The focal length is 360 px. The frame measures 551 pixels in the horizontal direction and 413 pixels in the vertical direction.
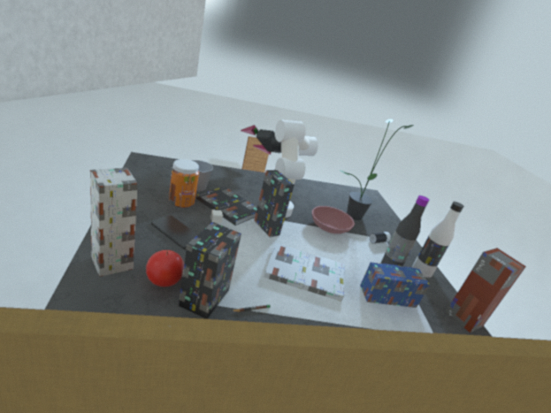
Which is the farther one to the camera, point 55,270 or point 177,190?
point 55,270

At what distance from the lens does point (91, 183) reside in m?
0.709

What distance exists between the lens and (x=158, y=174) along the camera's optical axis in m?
1.215

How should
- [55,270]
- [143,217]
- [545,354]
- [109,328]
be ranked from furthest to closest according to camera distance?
[55,270], [143,217], [545,354], [109,328]

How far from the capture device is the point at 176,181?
40.43 inches

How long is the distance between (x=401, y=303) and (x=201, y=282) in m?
0.511

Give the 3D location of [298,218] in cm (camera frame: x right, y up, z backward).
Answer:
(7.5, -4.0, -117.3)

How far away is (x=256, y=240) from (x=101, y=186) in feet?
1.505

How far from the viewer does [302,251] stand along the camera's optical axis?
988 millimetres

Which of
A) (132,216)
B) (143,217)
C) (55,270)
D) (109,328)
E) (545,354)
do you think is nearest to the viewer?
(109,328)

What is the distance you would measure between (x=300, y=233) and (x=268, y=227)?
0.115 meters

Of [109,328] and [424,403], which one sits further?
[424,403]

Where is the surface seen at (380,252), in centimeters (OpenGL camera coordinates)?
(32.3, -14.1, -111.0)

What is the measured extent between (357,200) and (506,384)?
36.05 inches

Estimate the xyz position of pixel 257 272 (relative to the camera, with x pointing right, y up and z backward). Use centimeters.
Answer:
(-4.4, -16.4, -89.4)

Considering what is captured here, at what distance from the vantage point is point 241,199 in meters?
1.163

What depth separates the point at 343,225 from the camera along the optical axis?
1.180 metres

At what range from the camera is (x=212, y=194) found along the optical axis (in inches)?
45.25

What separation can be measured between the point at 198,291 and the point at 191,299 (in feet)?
0.100

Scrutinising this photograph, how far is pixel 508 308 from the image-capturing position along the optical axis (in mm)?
2209

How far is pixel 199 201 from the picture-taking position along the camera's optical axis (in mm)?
1125

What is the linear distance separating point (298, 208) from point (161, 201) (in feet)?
1.470
